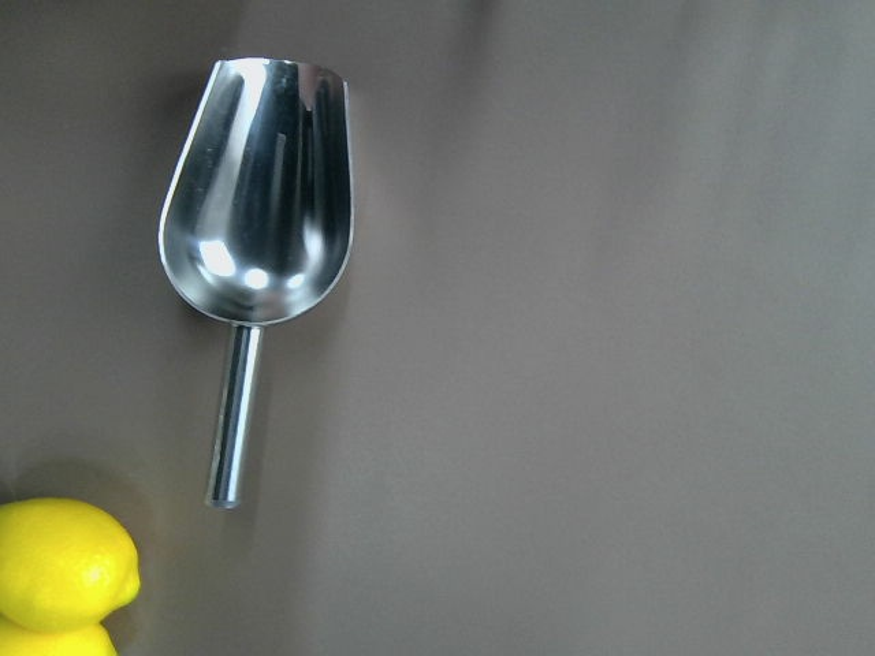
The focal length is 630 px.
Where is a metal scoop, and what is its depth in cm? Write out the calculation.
Location: (256, 215)
Edge pixels: (160, 251), (317, 303)
Size in the image = √((317 - 160)² + (303 - 251)²) = 165 px
Actual size ≈ 8.2 cm
Distance = focal length × actual size / size in the image = 630 × 8.2 / 165 = 31.3 cm
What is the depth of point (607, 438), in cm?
37.4
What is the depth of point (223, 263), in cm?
33.0
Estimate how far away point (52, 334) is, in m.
0.365
